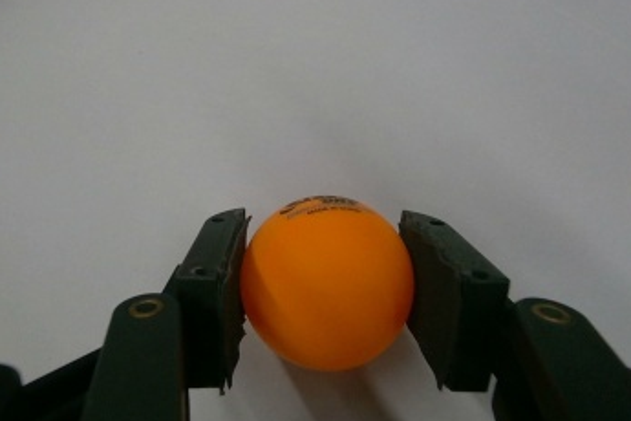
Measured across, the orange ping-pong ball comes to 3.5 cm.
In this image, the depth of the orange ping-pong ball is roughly 7.2 cm.
